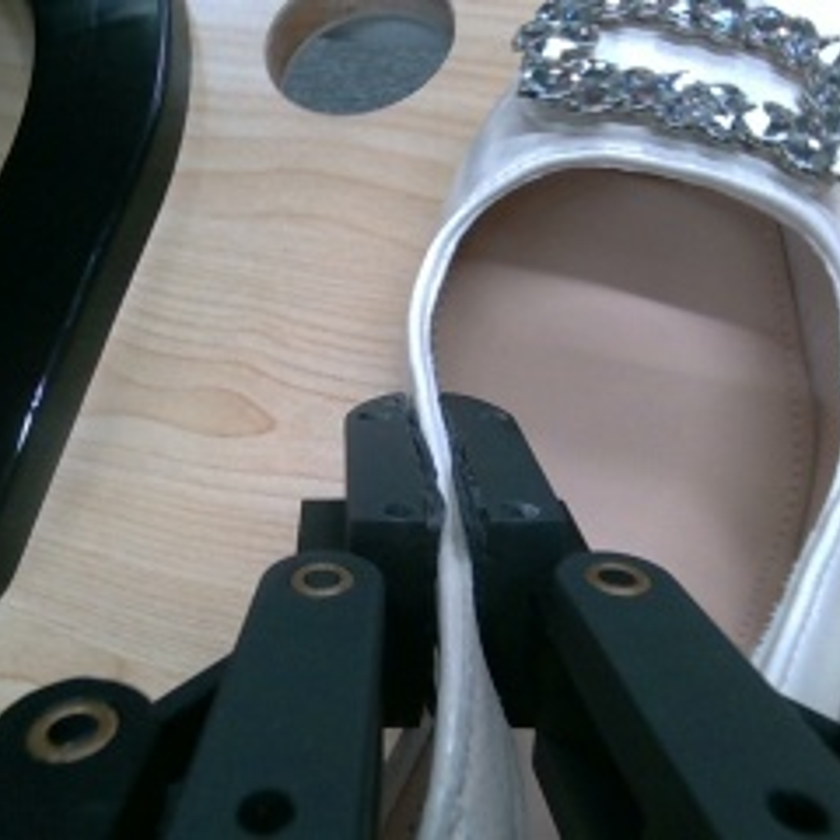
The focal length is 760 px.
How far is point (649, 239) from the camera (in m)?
0.153
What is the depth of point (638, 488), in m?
0.144
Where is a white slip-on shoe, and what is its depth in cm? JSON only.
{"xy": [656, 351], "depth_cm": 15.2}
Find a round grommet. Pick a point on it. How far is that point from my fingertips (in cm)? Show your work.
Where the fingertips would meet: at (422, 463), depth ≈ 11.2 cm
Round grommet: at (358, 50), depth ≈ 19.9 cm
Ahead = object depth − fingertip depth = 19.9 − 11.2 = 8.7 cm
Right of the fingertips ≈ -1.0 cm
Down from the fingertips ≈ -10.3 cm
Total distance = √(ahead² + right² + down²) = √(8.7² + (-1.0)² + (-10.3)²) = 13.5 cm
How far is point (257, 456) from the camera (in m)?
0.164
